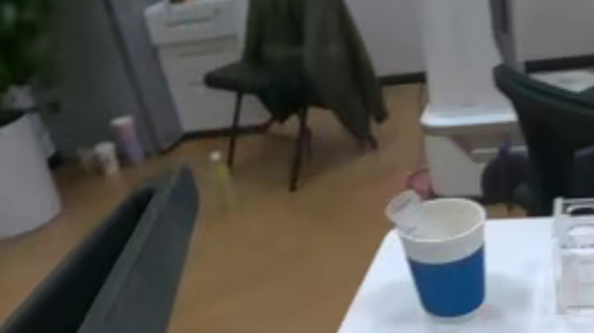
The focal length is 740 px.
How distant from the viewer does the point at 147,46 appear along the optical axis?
3.45m

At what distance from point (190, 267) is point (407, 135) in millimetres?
1079

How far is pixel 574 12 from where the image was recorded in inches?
129.80

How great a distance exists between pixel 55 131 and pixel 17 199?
0.68 m

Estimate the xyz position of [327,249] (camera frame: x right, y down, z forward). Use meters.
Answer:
(0.102, 0.260, 2.294)

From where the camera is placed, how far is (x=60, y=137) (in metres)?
3.60

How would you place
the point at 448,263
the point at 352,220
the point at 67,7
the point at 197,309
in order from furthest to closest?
the point at 67,7 > the point at 352,220 > the point at 197,309 > the point at 448,263

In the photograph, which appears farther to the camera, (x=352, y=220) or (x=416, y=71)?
(x=416, y=71)

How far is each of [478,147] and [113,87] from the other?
1.79m

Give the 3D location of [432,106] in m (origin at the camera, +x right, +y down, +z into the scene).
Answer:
(0.436, -0.192, 2.331)

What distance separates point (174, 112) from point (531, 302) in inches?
119.96

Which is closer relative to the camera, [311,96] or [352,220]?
[352,220]

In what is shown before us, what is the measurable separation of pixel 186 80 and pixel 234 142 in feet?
1.74

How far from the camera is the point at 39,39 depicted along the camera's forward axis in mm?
2857

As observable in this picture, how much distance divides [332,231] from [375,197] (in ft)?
0.81

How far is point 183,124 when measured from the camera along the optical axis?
11.802ft

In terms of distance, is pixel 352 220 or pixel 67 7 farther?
pixel 67 7

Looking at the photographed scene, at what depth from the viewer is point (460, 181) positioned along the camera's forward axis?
91.55 inches

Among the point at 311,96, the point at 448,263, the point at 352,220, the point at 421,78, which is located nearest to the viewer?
the point at 448,263

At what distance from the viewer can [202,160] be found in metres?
3.28

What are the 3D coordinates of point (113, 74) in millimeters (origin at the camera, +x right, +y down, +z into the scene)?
(-770, -391, 3388)

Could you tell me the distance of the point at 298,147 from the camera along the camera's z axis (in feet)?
9.10

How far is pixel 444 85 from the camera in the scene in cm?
228.8
